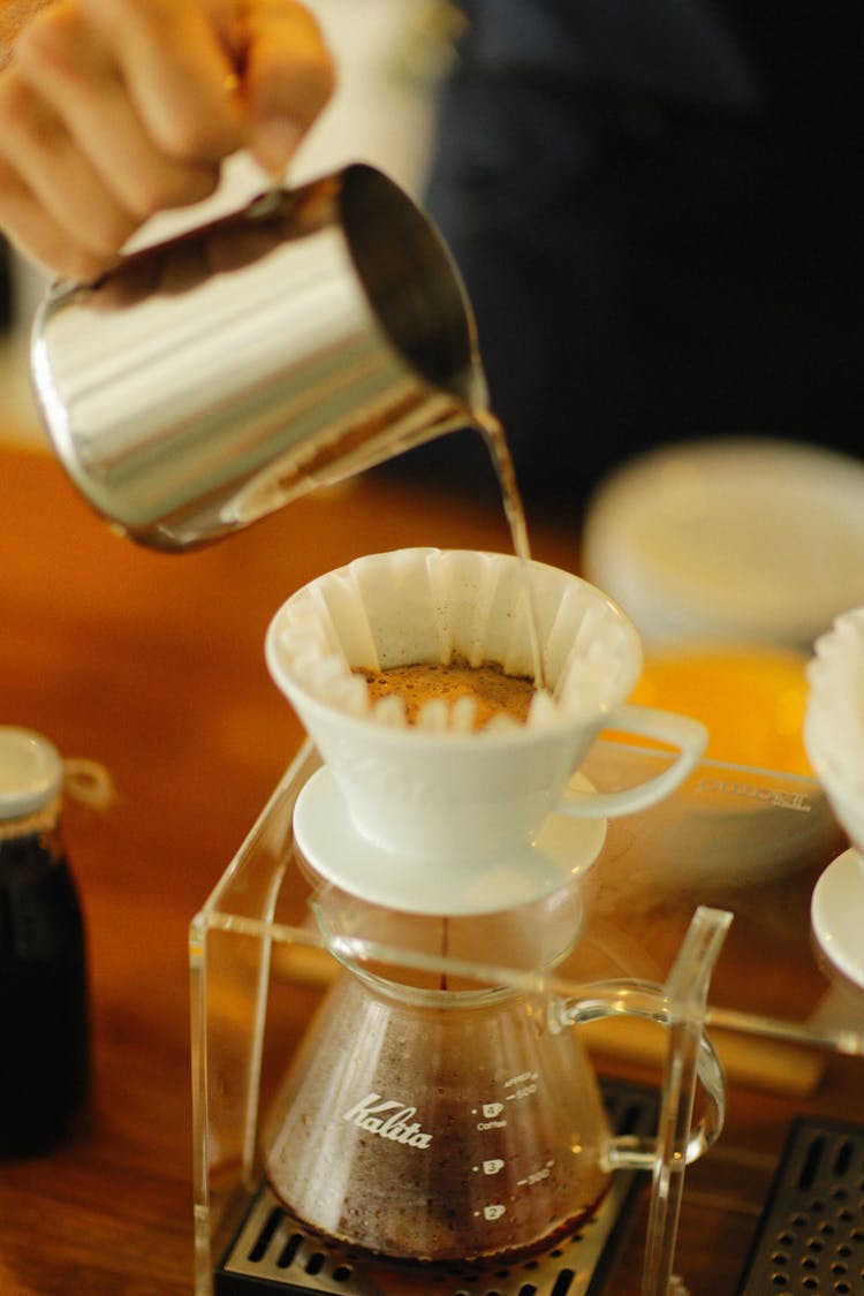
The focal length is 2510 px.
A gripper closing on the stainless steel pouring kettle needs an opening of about 3.3 inches.
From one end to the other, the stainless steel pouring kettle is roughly 5.0 inches.
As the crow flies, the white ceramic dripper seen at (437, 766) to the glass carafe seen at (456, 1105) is 5.0 inches.
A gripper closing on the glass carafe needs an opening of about 4.2 inches.
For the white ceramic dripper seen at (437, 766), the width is 4.7 inches.
